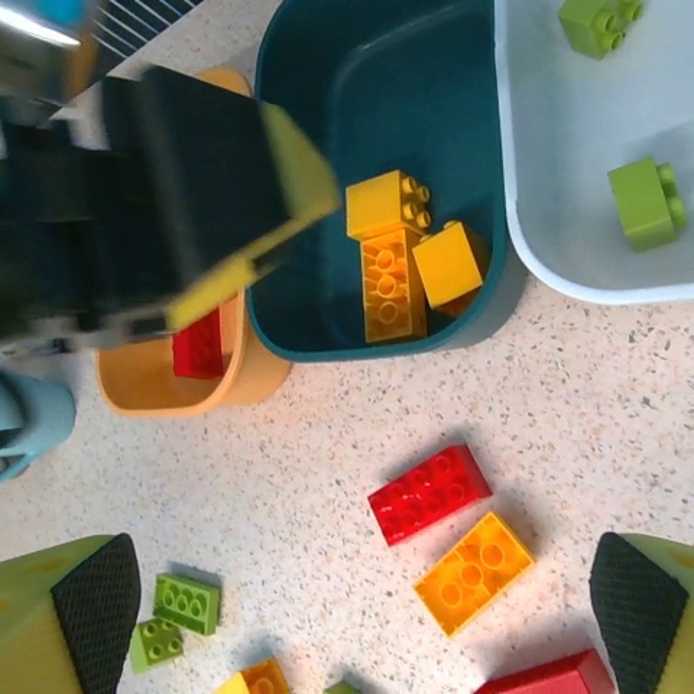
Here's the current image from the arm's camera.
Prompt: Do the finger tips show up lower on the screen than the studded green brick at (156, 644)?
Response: No.

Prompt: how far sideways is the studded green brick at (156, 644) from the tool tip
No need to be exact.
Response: 15 cm left.

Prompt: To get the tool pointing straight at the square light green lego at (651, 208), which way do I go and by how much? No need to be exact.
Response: 13 cm right and 2 cm up.

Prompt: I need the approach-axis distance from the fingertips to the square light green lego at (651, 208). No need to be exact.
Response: Approx. 18 cm.

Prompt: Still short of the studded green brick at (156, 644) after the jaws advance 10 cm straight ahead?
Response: Yes.

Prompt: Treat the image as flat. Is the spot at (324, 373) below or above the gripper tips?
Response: Above.

